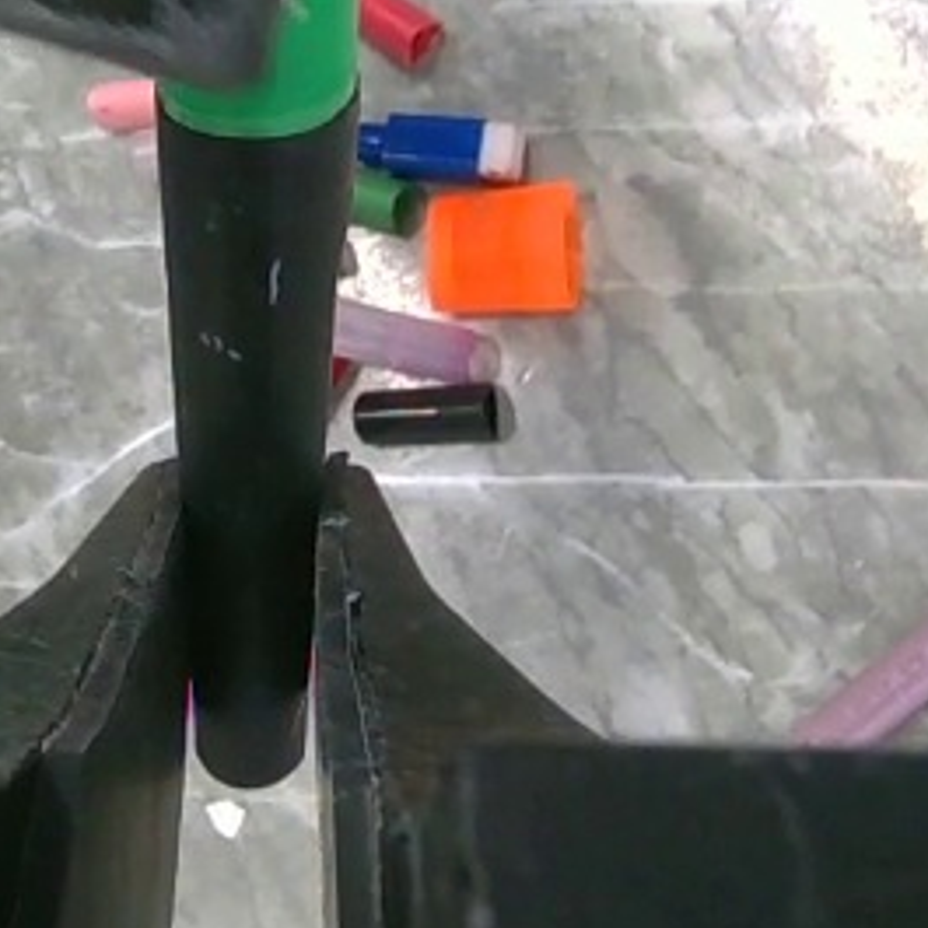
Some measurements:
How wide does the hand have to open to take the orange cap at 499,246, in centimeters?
In reality, the orange cap at 499,246 is 3.2cm wide.
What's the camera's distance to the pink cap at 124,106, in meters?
The pink cap at 124,106 is at a depth of 0.337m.
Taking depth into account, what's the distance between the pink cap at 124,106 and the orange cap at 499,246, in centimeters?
From the pink cap at 124,106 to the orange cap at 499,246 it is 10.4cm.
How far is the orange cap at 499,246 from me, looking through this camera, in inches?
The orange cap at 499,246 sits 11.5in from the camera.
